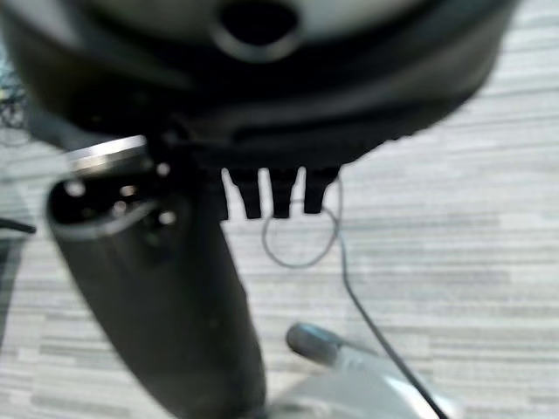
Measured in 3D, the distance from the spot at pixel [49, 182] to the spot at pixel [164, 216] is 115.0 centimeters.
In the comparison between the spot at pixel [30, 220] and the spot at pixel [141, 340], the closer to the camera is the spot at pixel [141, 340].
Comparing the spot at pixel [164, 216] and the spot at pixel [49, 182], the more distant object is the spot at pixel [49, 182].
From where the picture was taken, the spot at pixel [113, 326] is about 6.8 centimeters away.
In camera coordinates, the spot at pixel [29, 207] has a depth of 89.8 centimeters.
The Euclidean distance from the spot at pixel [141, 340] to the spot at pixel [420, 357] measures 64.9 centimeters.
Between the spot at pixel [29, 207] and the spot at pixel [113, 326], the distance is 116.7 centimeters.
